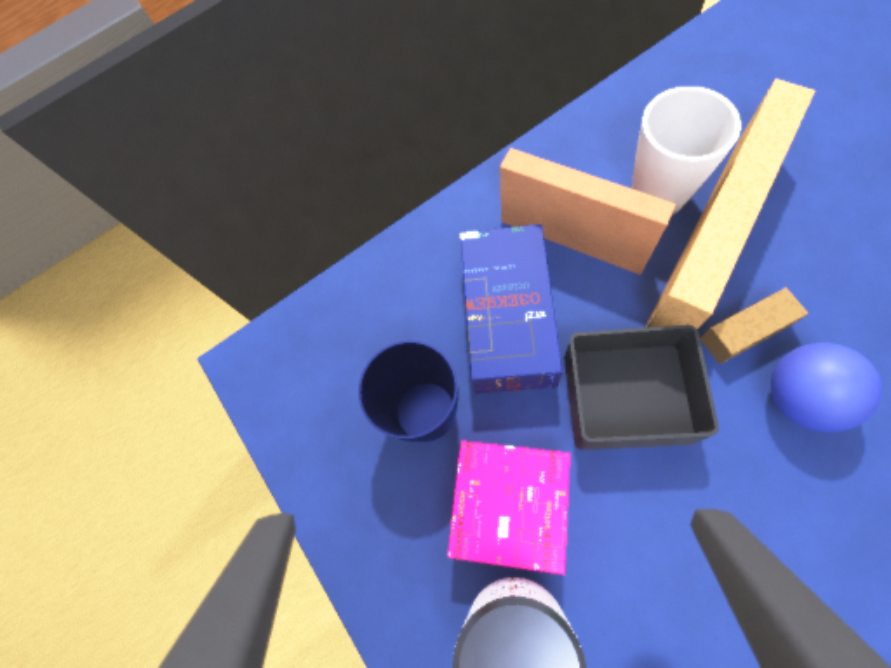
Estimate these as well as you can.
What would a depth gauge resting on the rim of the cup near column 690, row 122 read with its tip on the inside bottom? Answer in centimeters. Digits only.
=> 9.5
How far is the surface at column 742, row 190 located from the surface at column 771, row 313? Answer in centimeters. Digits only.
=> 10.2
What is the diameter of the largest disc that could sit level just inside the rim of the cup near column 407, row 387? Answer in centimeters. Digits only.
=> 6.8
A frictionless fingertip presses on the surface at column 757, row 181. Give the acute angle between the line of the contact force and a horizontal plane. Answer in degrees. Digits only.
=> 90
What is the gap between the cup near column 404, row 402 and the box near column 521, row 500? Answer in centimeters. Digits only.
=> 1.4
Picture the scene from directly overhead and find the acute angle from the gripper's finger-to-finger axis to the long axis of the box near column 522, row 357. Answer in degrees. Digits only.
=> 87
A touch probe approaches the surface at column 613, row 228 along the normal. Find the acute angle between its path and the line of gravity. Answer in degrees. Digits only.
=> 90
